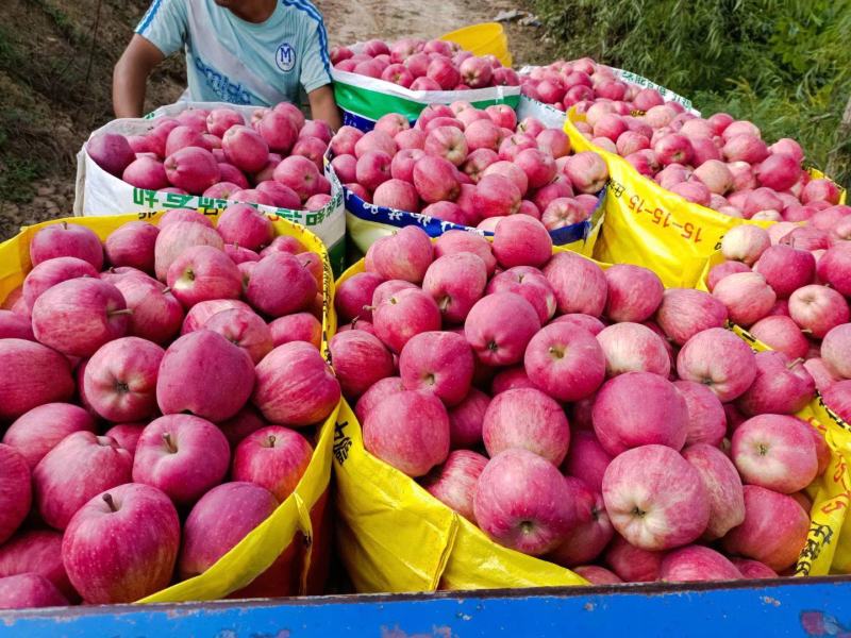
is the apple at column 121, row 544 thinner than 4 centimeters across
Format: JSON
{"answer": false}
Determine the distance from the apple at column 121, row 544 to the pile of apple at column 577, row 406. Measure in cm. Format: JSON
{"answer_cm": 34.9}
